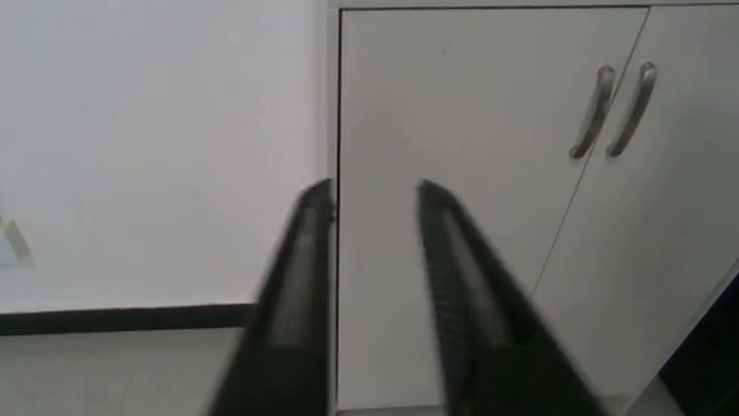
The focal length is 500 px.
Does the spot at column 733, row 393 appear closer to the camera than the spot at column 712, row 217 in this picture? Answer in JSON. -> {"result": false}
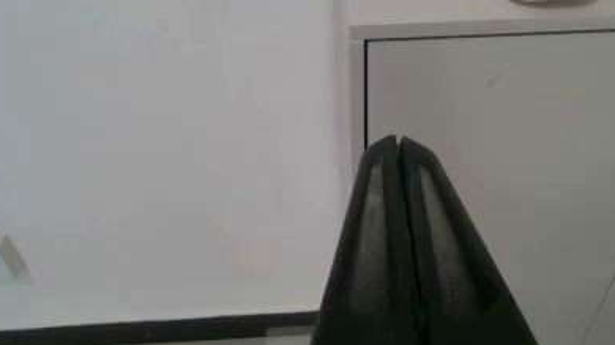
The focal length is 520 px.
Does the spot at column 543, row 8 appear closer to the camera than the spot at column 268, row 155 in this picture? Answer in JSON. -> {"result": true}
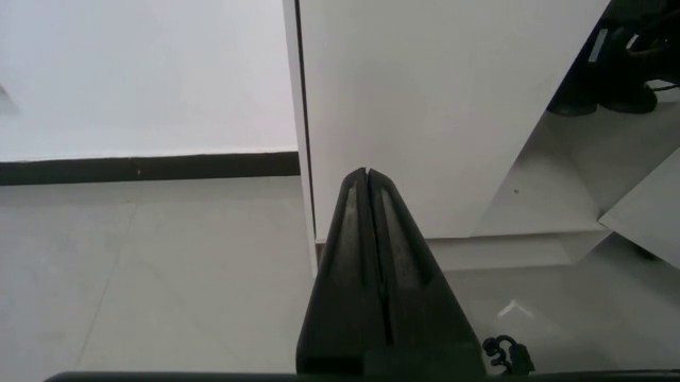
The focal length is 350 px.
Does the spot at column 115, row 353 appear closer to the camera than the spot at column 4, row 174 in this picture? Answer in JSON. -> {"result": true}
